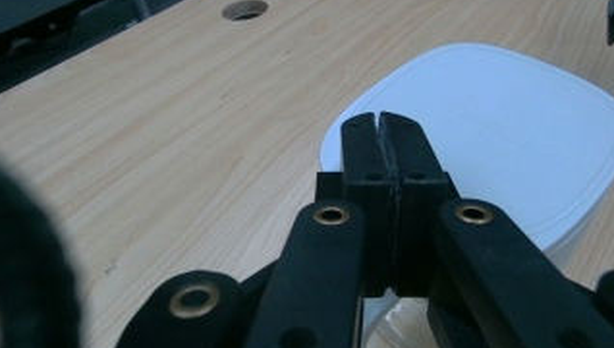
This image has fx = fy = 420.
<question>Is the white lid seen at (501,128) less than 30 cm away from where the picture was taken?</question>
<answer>yes</answer>
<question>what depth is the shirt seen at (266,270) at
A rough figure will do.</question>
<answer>I can't spot any shirt.</answer>
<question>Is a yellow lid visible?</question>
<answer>no</answer>
